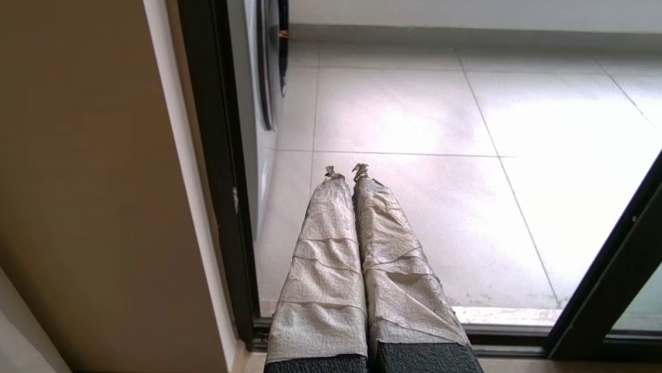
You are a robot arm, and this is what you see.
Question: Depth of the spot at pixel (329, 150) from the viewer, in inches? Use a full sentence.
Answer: Measured from the camera, the spot at pixel (329, 150) is 63.5 inches away.

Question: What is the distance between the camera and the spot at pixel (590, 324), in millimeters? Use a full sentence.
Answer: The distance from the camera to the spot at pixel (590, 324) is 919 millimeters.

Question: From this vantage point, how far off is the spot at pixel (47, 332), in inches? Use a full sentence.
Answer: The range from the camera to the spot at pixel (47, 332) is 32.4 inches.

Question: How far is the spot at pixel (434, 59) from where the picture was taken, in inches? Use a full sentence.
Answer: The z-distance from the camera to the spot at pixel (434, 59) is 80.3 inches.

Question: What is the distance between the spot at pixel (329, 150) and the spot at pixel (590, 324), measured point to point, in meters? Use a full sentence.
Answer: Measured in 3D, the distance from the spot at pixel (329, 150) to the spot at pixel (590, 324) is 0.942 meters.

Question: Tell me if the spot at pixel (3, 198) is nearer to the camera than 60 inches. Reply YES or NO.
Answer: YES

